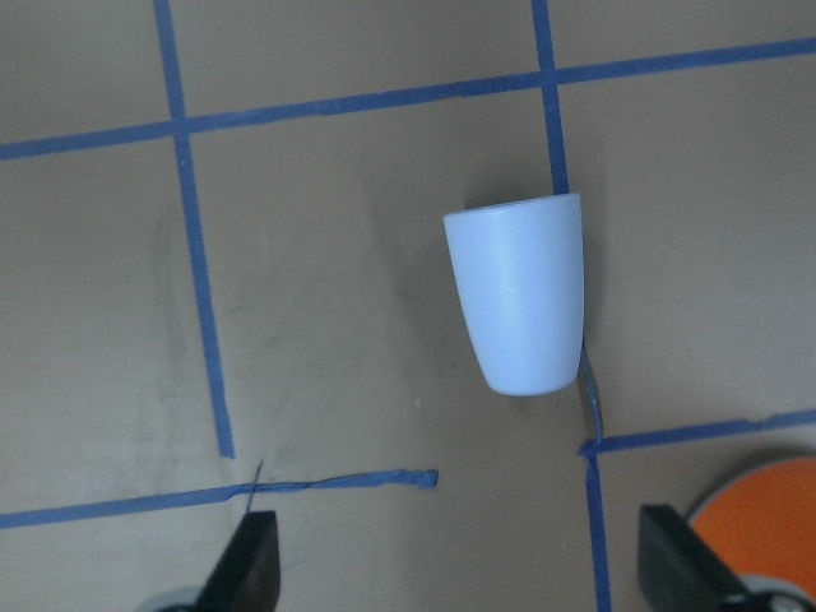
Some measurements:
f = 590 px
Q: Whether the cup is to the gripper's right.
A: yep
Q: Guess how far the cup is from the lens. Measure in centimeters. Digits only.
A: 31.3
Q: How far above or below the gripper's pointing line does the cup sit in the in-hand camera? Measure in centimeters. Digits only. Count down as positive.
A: -7.0
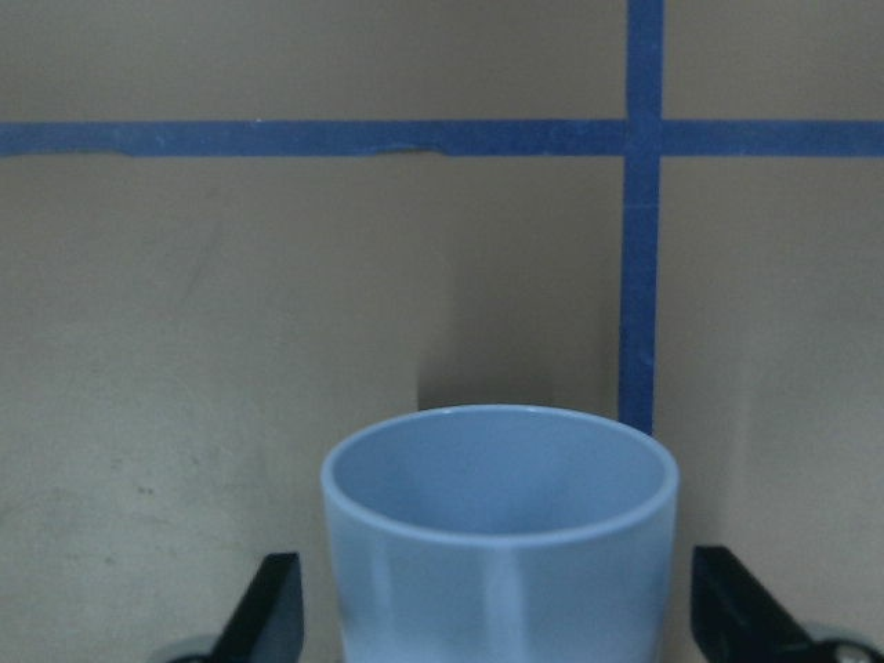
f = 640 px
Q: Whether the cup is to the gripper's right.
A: yep
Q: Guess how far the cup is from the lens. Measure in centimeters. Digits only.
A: 17.9
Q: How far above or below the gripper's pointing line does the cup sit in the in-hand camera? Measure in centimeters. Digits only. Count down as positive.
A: -0.6
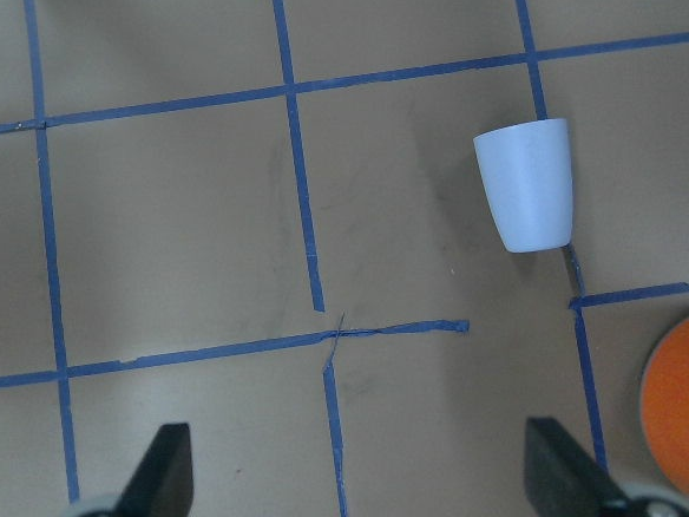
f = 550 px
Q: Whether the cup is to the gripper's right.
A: yep
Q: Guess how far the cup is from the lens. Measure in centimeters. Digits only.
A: 45.3
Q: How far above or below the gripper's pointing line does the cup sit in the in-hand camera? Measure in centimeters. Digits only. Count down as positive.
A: -9.1
